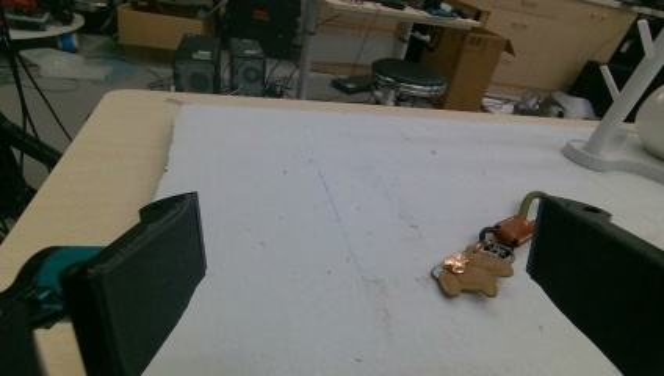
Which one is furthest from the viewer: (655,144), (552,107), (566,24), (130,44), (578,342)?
(566,24)

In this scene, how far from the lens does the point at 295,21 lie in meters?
2.257

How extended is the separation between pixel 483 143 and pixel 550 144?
0.117 m

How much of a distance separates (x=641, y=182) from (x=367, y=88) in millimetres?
2113

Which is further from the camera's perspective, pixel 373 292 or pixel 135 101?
pixel 135 101

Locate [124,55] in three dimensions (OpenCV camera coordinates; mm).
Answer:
(-1361, -869, 2211)

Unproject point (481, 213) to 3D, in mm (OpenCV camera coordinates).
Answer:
(135, 23, 307)

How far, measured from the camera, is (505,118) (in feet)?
1.915

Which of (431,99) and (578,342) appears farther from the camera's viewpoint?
(431,99)

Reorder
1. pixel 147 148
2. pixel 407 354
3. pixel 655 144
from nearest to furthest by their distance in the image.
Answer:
pixel 407 354
pixel 147 148
pixel 655 144

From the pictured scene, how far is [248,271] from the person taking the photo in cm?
21.1

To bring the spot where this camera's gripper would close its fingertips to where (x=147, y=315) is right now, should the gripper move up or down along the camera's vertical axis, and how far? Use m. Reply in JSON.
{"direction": "down", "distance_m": 0.017}

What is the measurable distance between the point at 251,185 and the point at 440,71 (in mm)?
2391

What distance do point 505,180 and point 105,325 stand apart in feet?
1.263

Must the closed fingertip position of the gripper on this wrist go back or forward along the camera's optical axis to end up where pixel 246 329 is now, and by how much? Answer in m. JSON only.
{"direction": "forward", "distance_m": 0.067}

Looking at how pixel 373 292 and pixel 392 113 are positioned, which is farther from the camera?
pixel 392 113

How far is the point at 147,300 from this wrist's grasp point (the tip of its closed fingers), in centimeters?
6.8

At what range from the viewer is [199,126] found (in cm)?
34.8

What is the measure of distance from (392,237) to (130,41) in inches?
99.11

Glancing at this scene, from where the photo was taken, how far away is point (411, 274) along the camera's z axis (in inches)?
9.17

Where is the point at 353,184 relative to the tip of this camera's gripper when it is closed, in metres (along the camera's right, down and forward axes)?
(0.010, -0.011, 0.197)

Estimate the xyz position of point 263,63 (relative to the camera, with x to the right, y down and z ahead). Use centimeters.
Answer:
(-32.3, -58.9, 160.5)

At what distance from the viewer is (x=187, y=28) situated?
2.103 metres

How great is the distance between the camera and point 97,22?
7.709 feet

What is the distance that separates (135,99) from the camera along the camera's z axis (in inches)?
16.18

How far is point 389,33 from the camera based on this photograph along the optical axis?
2.292 metres

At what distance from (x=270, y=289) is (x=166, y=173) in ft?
0.464
